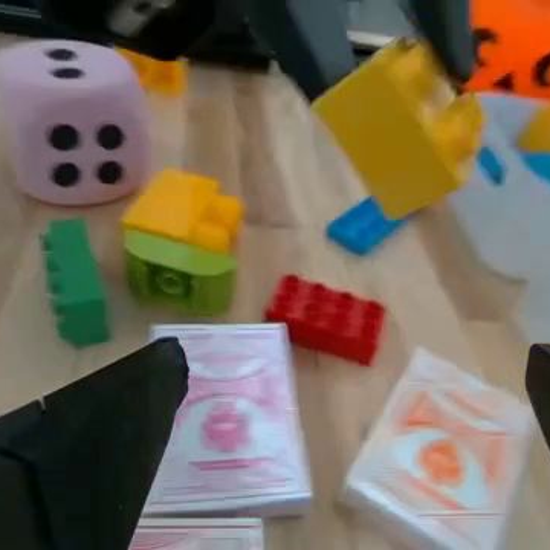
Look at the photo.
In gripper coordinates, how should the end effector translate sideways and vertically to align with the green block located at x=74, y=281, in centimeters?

12.4 centimeters to the left, 3.0 centimeters down

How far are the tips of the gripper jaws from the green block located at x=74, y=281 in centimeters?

~18.0 centimeters

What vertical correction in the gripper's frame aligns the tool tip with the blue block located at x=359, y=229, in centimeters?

3.6 centimeters down

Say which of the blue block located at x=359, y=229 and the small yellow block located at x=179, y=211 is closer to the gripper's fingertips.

the small yellow block

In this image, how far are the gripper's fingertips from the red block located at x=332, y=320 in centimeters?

~15.8 centimeters

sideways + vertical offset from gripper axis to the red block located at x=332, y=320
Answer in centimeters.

0.1 centimeters to the right, 6.0 centimeters down

